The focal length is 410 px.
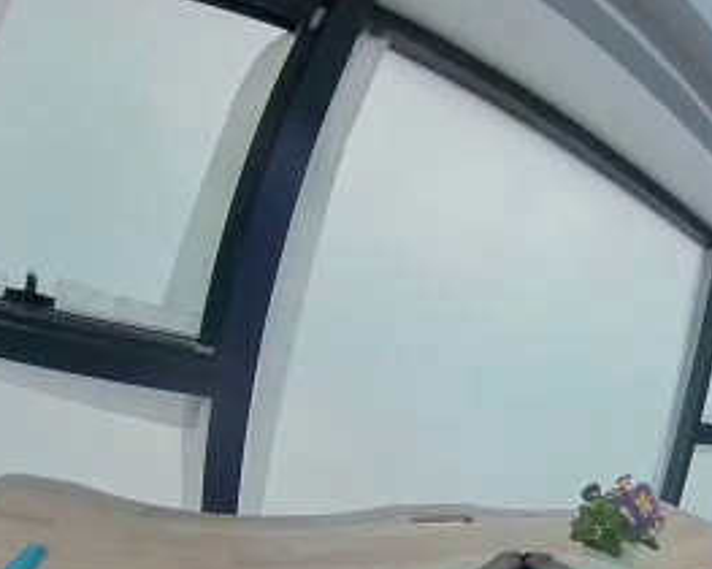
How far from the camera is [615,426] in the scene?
117.0 cm

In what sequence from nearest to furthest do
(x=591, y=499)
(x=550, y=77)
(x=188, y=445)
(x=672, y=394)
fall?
(x=591, y=499) → (x=188, y=445) → (x=550, y=77) → (x=672, y=394)

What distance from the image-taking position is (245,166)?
866mm

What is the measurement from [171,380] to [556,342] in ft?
3.30

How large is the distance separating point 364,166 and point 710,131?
1.00 m

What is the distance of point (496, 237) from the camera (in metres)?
1.08

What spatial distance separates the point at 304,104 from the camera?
0.87 metres

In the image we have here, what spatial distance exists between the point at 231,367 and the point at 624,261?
1226 millimetres

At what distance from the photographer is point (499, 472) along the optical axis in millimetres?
1056

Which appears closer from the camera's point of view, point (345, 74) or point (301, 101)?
point (301, 101)

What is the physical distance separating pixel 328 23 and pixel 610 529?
108.4 centimetres

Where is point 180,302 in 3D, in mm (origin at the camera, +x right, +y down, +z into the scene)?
(-367, 29, 891)

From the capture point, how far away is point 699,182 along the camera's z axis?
1026 millimetres

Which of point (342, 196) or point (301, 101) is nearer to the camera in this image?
point (301, 101)

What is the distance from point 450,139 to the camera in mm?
1052

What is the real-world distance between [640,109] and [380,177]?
702 millimetres

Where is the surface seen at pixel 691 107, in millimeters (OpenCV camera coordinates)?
(871, -555, 861)

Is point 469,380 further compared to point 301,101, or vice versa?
point 469,380

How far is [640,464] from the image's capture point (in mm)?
1202

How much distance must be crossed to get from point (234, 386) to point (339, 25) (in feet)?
2.56

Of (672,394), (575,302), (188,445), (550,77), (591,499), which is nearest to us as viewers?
(591,499)

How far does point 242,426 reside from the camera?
82.4cm

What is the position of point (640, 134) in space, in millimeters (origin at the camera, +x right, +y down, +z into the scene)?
(772, -479, 975)
